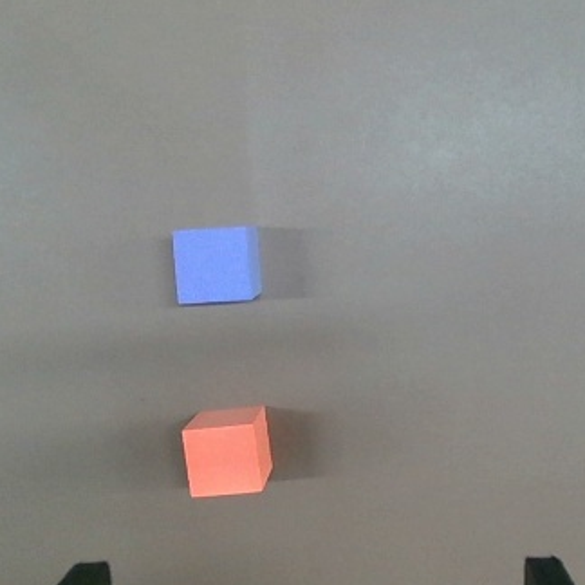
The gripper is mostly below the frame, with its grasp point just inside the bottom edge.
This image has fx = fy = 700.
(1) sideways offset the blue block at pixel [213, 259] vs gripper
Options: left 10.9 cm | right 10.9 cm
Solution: left 10.9 cm
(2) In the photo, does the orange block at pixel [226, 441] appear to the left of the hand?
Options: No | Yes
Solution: Yes
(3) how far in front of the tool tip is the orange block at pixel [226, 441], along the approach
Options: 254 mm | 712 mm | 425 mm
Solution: 425 mm
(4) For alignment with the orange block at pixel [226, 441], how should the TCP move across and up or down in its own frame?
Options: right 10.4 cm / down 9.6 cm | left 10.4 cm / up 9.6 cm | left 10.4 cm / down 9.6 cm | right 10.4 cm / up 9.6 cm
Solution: left 10.4 cm / down 9.6 cm
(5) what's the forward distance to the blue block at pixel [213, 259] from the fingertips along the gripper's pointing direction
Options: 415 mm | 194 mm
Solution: 415 mm
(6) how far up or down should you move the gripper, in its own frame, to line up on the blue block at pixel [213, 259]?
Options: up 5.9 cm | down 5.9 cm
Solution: up 5.9 cm
